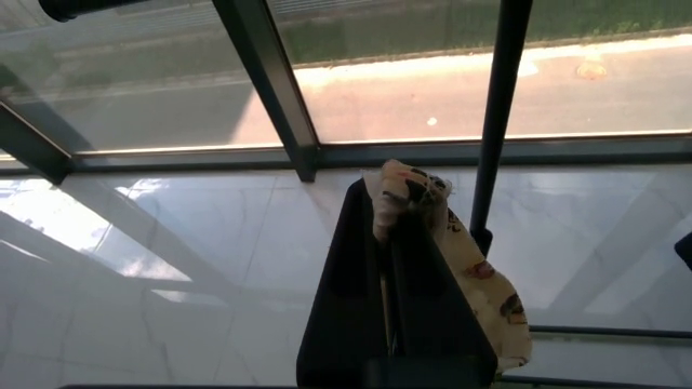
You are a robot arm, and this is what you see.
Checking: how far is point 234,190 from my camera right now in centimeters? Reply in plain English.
Point 234,190 has a depth from the camera of 124.0 cm.
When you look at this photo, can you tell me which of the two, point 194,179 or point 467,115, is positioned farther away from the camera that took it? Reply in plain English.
Checking point 194,179 against point 467,115, the farther from the camera turns out to be point 194,179.
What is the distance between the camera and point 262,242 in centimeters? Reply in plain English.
Point 262,242 is at a depth of 111.8 cm.
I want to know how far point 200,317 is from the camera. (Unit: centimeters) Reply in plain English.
Looking through the camera, point 200,317 is about 100.8 cm away.
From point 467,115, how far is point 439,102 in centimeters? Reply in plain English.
As the crow flies, point 467,115 to point 439,102 is 9.7 cm.
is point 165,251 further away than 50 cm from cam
yep
